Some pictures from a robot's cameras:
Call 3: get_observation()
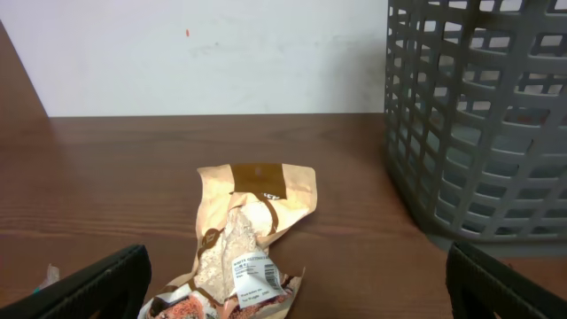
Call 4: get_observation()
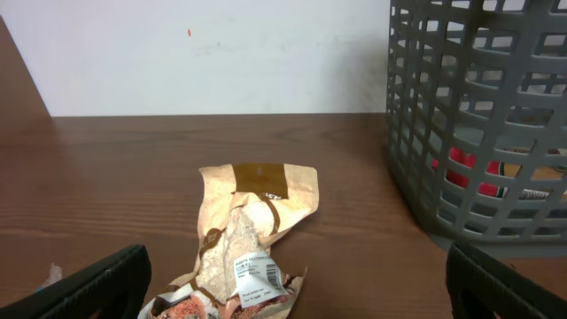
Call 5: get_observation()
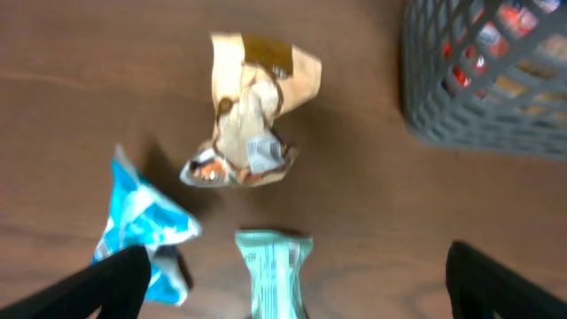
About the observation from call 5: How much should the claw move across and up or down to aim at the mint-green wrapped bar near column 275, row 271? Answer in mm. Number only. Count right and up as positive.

-9, -155

